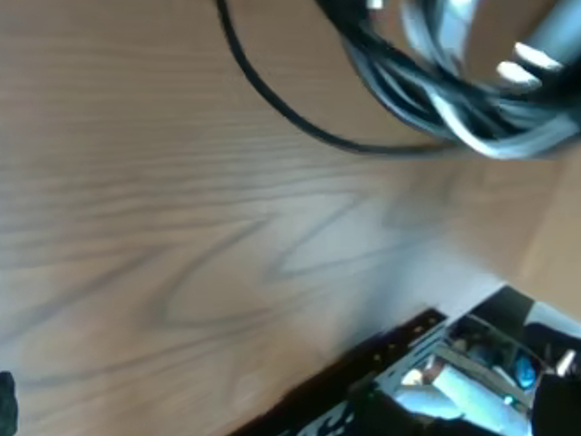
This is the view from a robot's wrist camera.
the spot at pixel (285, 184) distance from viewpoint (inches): 13.8
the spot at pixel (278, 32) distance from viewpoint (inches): 11.1
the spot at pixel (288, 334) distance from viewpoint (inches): 17.7
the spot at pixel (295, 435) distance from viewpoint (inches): 19.7
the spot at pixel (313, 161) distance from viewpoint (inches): 14.2
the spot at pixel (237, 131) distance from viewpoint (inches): 11.6
